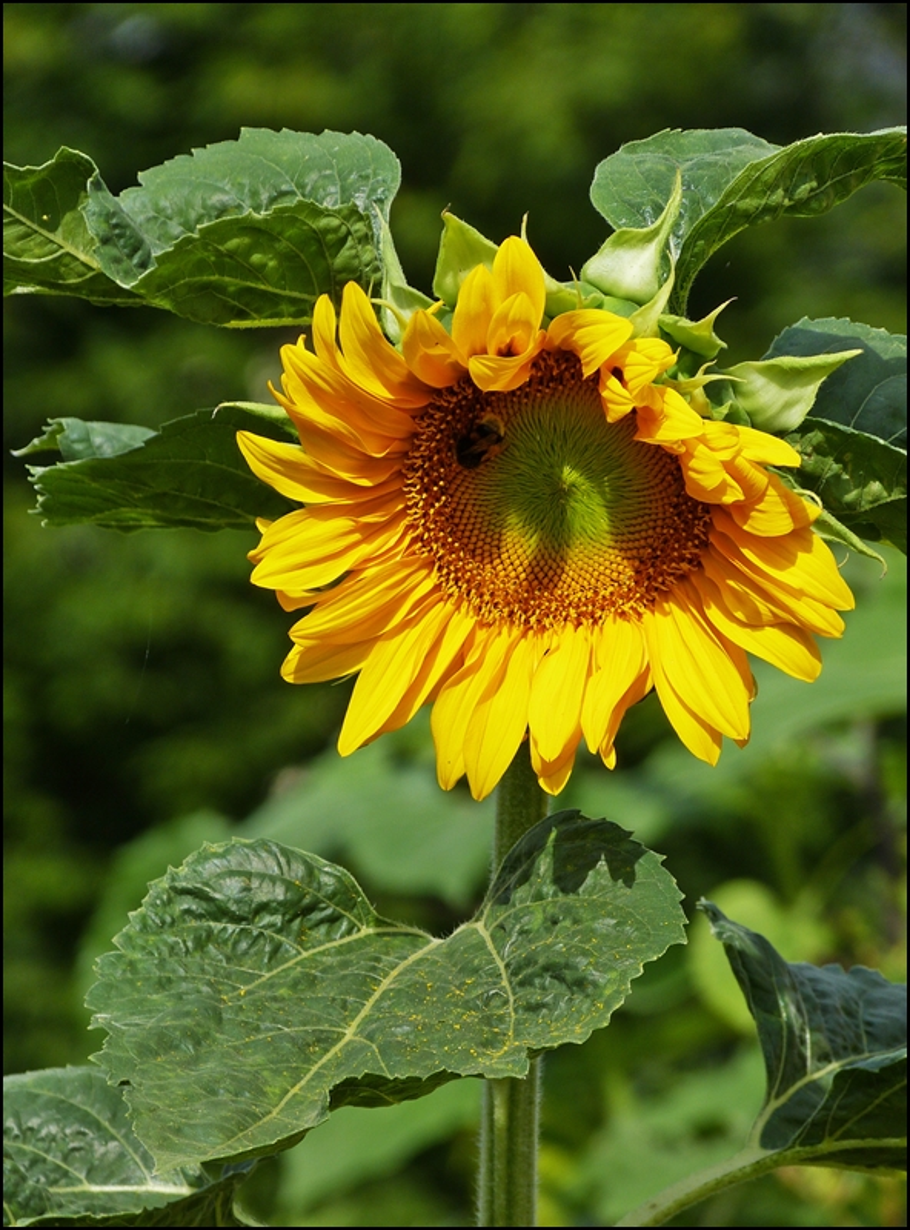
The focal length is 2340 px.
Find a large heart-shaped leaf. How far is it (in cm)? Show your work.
Pixel: (362, 983)
Endpoints: (99, 1057), (680, 914)
Span in the image = sqrt((680 - 99)**2 + (1057 - 914)**2) = 598 px
Physical span ~ 18.0 cm
Depth = focal length * physical span / span in the image = 2340 * 18.0 / 598 = 70.4 cm
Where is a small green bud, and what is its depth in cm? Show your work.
Pixel: (783, 388)
Endpoints: (738, 405), (861, 352)
Span in the image = sqrt((861 - 738)**2 + (405 - 352)**2) = 134 px
Physical span ~ 4.1 cm
Depth = focal length * physical span / span in the image = 2340 * 4.1 / 134 = 71.6 cm
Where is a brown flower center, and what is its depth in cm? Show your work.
Pixel: (546, 501)
Endpoints: (414, 443), (697, 566)
Span in the image = sqrt((697 - 414)**2 + (566 - 443)**2) = 309 px
Physical span ~ 10.3 cm
Depth = focal length * physical span / span in the image = 2340 * 10.3 / 309 = 78.0 cm
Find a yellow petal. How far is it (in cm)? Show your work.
Pixel: (500, 717)
Endpoints: (475, 798), (524, 632)
Span in the image = sqrt((524 - 475)**2 + (798 - 632)**2) = 173 px
Physical span ~ 5.6 cm
Depth = focal length * physical span / span in the image = 2340 * 5.6 / 173 = 75.7 cm
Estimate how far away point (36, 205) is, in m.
0.76
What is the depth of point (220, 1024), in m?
0.69
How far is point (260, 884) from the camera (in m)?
0.75
